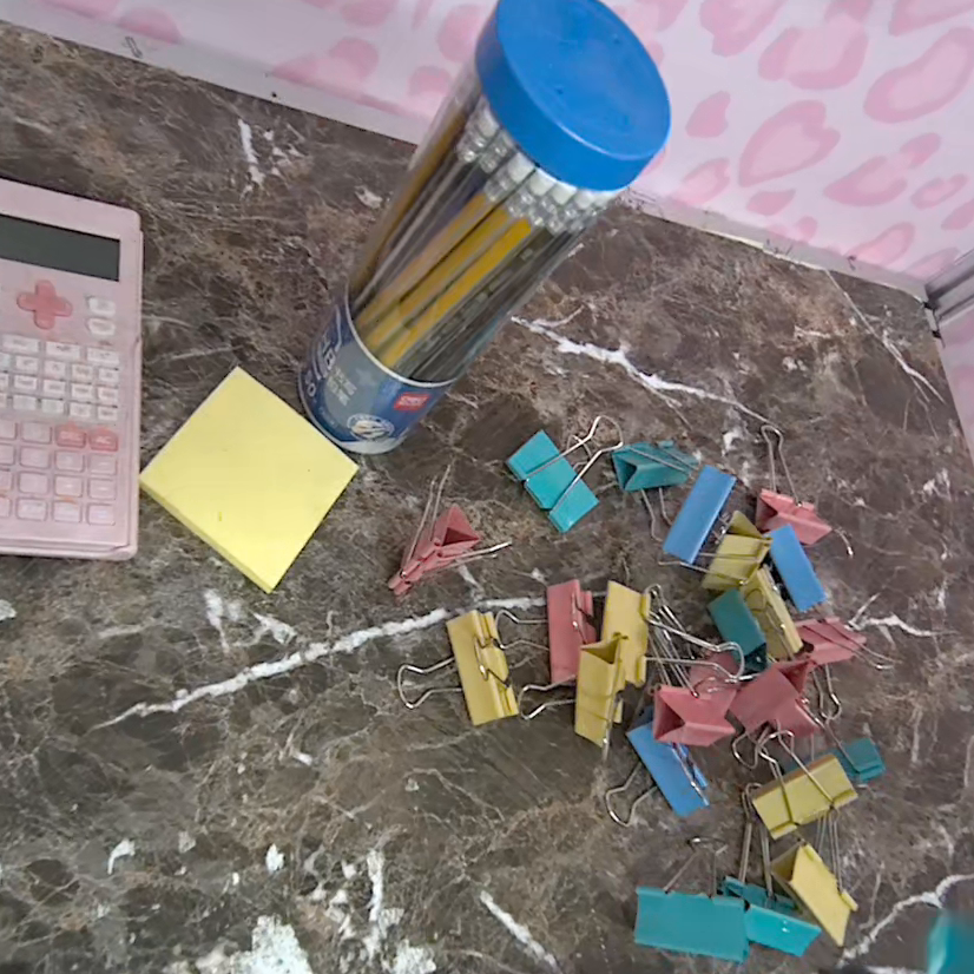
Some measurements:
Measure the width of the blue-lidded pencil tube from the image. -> 65mm
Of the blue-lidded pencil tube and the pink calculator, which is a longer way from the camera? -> The pink calculator
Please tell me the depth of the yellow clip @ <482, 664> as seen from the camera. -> 374mm
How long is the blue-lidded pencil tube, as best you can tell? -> 203mm
